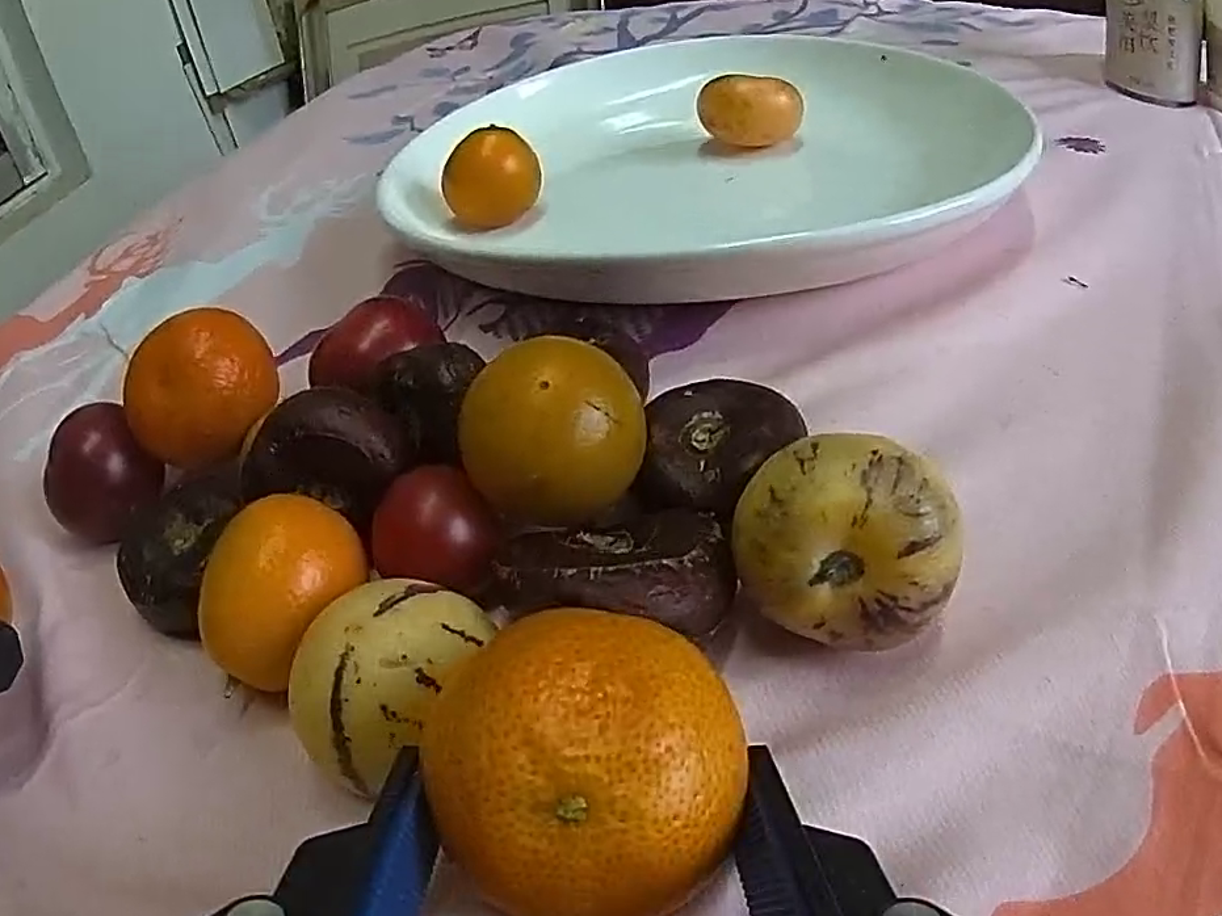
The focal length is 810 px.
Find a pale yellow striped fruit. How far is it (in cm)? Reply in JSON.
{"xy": [387, 673], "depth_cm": 12.8}
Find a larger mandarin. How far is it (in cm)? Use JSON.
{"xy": [583, 769], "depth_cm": 10.0}
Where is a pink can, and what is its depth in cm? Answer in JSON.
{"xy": [1154, 26], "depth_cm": 30.4}
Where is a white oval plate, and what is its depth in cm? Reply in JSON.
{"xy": [912, 222], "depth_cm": 19.0}
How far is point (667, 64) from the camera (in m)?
0.357
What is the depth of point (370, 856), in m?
0.090
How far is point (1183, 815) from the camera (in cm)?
10.4
